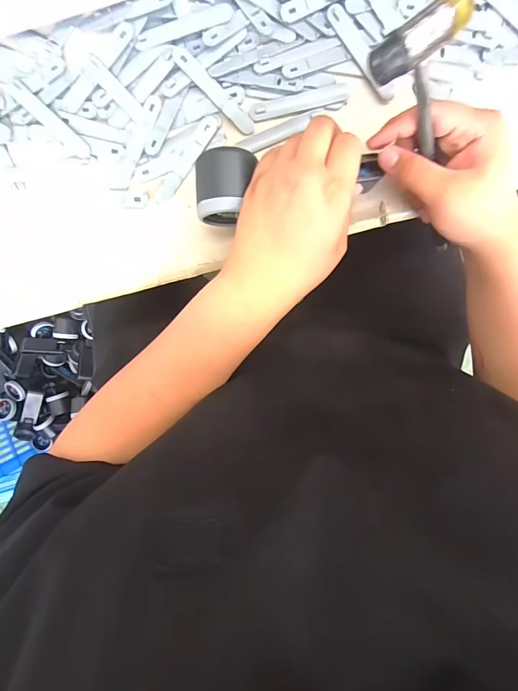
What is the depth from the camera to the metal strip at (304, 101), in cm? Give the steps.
Opposite edges: (249, 115), (348, 91)
Physical size across the view ≈ 9.6 cm
Apparent size = √((348 - 249)² + (115 - 91)²) = 102 px
Focal length ≈ 350 px
Depth = focal length × physical size / apparent size = 350 × 9.6 / 102 = 32.9 cm
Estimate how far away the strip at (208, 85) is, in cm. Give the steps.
Opposite edges: (173, 48), (252, 132)
Physical size across the view ≈ 10.9 cm
Apparent size = √((252 - 173)² + (132 - 48)²) = 115 px
Depth = focal length × physical size / apparent size = 350 × 10.9 / 115 = 33.2 cm
